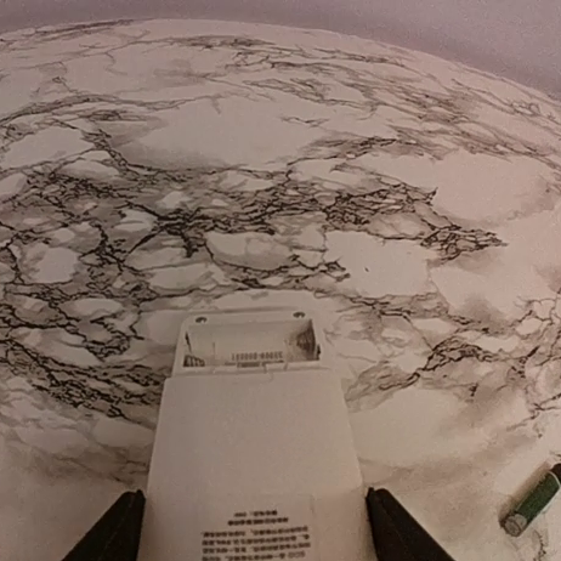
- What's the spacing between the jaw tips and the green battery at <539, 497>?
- 0.129 m
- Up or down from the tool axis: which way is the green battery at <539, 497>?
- down
